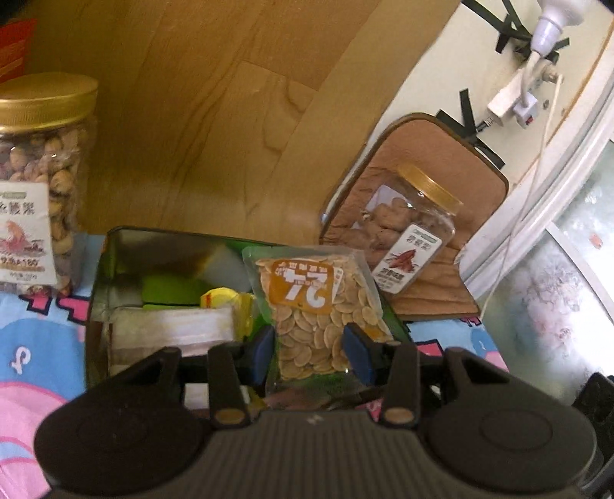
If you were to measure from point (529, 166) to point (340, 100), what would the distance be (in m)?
0.482

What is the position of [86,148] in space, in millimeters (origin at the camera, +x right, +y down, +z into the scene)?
(-161, -81, 141)

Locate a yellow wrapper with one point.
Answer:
(219, 298)

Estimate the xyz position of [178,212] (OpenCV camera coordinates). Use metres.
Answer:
(-0.156, -0.059, 0.300)

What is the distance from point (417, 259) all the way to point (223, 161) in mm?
251

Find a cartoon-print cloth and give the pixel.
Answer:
(35, 342)

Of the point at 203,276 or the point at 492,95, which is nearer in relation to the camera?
the point at 203,276

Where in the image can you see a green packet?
(167,306)

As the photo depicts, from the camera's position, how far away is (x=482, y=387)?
6.4 cm

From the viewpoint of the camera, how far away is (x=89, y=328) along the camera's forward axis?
95 millimetres

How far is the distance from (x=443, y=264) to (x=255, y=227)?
391 mm

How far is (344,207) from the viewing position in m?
0.384

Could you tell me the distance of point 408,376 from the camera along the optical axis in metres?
0.074

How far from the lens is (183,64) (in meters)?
0.193

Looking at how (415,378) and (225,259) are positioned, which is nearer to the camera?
(415,378)

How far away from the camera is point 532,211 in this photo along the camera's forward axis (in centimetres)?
47.2

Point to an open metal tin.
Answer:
[101,276]

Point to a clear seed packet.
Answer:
(319,307)

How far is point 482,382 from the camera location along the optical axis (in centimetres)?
7.4

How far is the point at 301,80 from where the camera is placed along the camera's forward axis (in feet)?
0.806

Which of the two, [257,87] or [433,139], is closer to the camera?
[257,87]

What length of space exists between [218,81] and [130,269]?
0.622 feet

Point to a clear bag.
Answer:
(173, 330)
